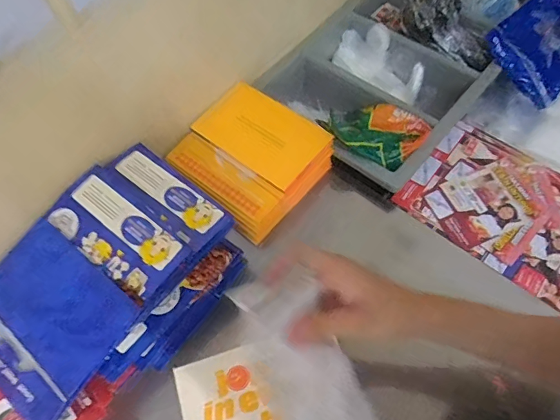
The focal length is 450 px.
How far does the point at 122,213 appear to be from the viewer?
504 mm

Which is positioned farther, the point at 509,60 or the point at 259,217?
the point at 509,60

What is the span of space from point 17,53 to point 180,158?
24.8cm

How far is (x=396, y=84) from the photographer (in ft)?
2.499

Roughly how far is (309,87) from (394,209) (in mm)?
258

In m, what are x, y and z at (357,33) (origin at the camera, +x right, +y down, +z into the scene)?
(0.132, -0.300, 0.756)

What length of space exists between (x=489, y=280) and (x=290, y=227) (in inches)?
10.37

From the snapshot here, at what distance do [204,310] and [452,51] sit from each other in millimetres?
543

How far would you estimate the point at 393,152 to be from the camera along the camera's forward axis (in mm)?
593

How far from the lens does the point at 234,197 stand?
59.1 centimetres

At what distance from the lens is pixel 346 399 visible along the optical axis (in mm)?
350

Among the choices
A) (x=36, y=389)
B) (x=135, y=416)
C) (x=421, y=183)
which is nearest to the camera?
(x=36, y=389)

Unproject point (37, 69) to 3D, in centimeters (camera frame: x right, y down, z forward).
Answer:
(-22.9, -13.3, 43.0)

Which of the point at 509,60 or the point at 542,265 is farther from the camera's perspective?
the point at 509,60

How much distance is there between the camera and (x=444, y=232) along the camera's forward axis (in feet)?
1.982

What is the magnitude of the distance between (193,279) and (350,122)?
293mm

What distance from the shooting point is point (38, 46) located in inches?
16.41

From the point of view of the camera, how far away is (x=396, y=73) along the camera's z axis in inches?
29.62

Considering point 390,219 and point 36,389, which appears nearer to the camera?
point 36,389

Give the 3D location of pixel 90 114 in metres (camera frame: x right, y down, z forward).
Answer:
(-0.213, -0.107, 0.511)

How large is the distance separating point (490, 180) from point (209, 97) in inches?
16.34

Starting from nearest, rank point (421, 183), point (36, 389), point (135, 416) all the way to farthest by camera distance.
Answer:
1. point (36, 389)
2. point (135, 416)
3. point (421, 183)

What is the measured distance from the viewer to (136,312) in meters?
0.463
